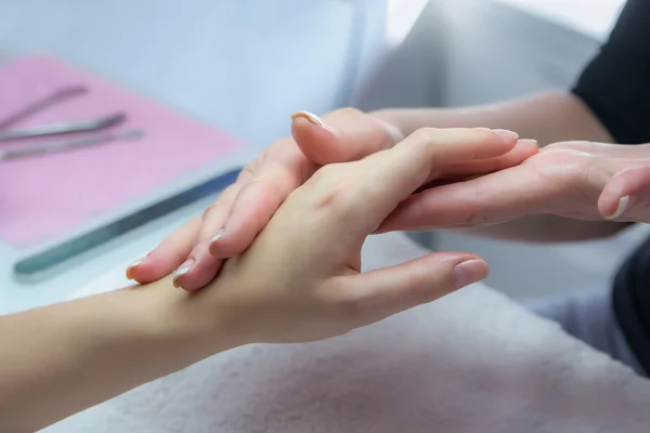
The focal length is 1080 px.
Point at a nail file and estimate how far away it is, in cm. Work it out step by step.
Position in the image: (116, 228)
Edges: (14, 274), (239, 170)
Apparent size = sqrt((239 - 14)^2 + (274 - 170)^2) = 248 px
Physical size ≈ 14.0 cm
Depth = focal length * physical size / apparent size = 1080 * 14.0 / 248 = 61.0 cm
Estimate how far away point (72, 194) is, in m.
0.653
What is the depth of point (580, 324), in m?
0.673
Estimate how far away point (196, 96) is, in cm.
87.8
